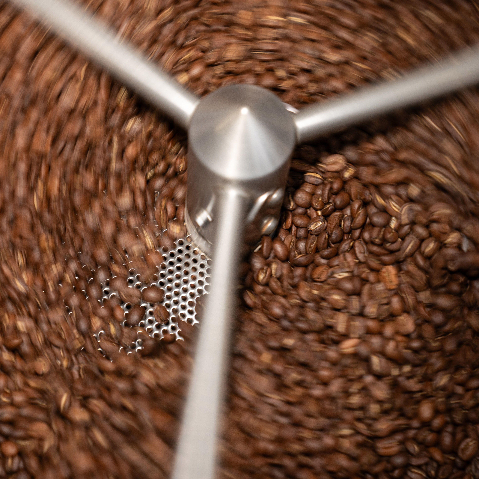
As seen in the photo, which lies farther from the camera: the conical metal cap at <242, 132> or the point at <146, 184>? Use a full sentence.
Between the conical metal cap at <242, 132> and the point at <146, 184>, the greater distance from the camera belongs to the point at <146, 184>.

Are the camera and the point at <70, 213> less than 300 mm apart?
No.

please estimate depth for the point at <180, 171>
Use a full sentence.
From the viewpoint of this photo, the point at <180, 171> is 480 mm away.

How far is the point at <70, 213> from the conical metal cap at <242, 132>? Use a full sentence.
The direct distance between the point at <70, 213> and the conical metal cap at <242, 132> works out to 110 mm.

What's the distance to the point at <434, 393> from the camera position? Use a full sentence.
The point at <434, 393> lies at roughly 417 mm from the camera.

How distant is the point at <180, 171> from the point at <146, 184>? Use a full sentence.
The point at <146, 184> and the point at <180, 171> sit about 28 mm from each other.

